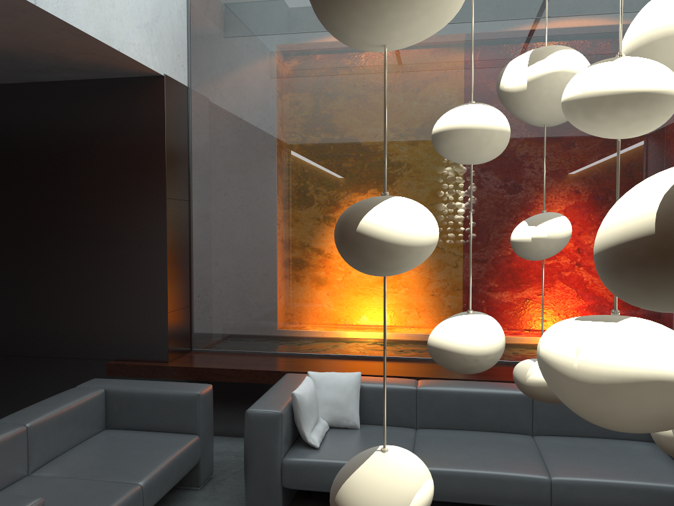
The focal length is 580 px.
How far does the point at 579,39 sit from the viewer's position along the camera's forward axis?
4.70 m

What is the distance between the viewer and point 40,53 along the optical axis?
4.22m

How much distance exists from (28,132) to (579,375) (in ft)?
18.3

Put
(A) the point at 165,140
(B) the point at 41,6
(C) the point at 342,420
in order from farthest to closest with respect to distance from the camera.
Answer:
(A) the point at 165,140
(C) the point at 342,420
(B) the point at 41,6

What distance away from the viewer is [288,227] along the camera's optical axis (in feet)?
17.0

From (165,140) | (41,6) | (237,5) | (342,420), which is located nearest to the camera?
(41,6)

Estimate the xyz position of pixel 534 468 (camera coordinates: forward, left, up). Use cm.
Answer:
(328, -111, -121)

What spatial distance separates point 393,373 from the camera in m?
4.57

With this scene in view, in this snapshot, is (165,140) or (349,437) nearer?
(349,437)

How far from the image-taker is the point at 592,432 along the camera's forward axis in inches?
148

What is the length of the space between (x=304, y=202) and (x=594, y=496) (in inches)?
124

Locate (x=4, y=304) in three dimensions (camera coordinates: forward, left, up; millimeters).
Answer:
(5184, 2955, -453)

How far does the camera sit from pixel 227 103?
5.24 meters

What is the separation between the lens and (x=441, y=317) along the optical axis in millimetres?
4980

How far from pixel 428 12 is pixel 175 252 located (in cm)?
488

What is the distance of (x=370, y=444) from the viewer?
3623mm

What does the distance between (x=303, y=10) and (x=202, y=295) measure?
2.69 m

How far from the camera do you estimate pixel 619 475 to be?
3.17 metres

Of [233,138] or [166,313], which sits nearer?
[166,313]

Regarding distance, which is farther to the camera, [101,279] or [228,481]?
[101,279]

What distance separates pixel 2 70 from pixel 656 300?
546cm

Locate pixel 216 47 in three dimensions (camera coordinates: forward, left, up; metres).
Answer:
(5.24, 1.08, 1.84)

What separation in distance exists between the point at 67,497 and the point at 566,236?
2.99 metres
